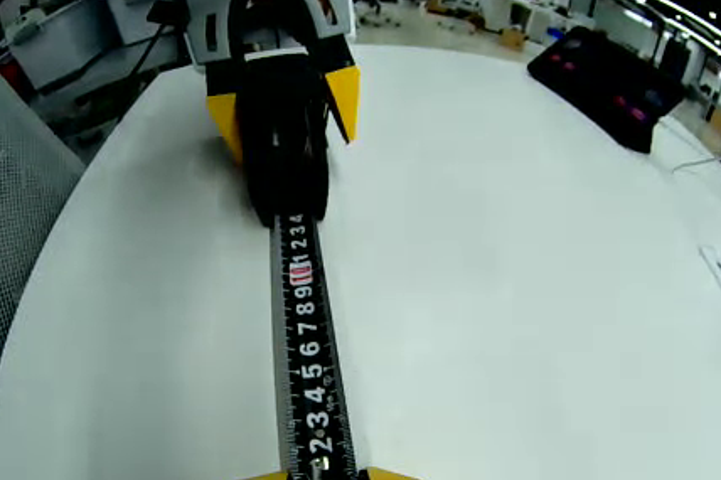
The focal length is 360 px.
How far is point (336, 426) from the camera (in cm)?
12.6
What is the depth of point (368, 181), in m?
0.232
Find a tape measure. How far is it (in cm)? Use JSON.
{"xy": [320, 464], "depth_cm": 11.7}
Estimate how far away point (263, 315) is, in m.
0.171
